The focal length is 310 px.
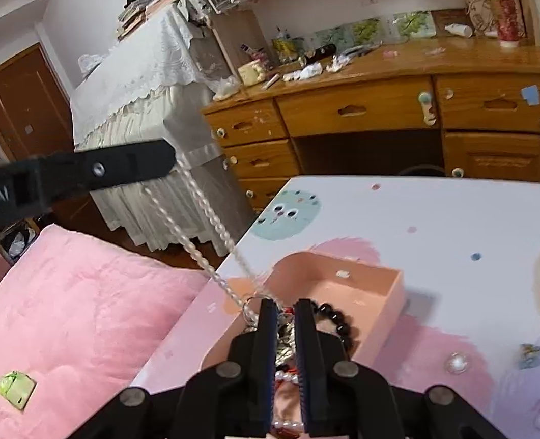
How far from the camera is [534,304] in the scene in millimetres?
204

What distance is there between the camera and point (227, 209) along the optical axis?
1.422 meters

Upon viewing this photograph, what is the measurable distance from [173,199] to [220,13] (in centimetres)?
90.4

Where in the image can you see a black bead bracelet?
(342, 319)

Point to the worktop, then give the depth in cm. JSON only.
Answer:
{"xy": [461, 222], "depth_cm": 32.3}

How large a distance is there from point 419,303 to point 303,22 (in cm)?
133.6

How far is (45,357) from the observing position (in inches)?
25.09

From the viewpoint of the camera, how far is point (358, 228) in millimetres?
392

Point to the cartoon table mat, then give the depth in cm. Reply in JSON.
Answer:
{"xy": [487, 232], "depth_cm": 29.4}

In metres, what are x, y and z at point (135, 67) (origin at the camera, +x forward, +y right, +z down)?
(1.277, -0.655, -0.731)

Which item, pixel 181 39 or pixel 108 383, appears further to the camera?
pixel 181 39

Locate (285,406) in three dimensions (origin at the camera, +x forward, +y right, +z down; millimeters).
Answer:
(238, 12, 163)

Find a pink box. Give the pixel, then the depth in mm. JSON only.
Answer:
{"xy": [377, 291], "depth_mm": 293}

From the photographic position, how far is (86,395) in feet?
1.622

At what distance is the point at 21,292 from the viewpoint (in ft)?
3.543

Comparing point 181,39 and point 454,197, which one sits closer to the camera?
point 454,197

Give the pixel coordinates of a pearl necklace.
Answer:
[207,209]

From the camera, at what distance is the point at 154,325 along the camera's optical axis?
595 mm

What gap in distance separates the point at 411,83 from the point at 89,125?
1919 mm

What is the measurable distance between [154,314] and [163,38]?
110.5cm

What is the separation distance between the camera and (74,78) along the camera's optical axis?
243.6cm

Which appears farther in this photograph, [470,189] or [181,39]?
[181,39]
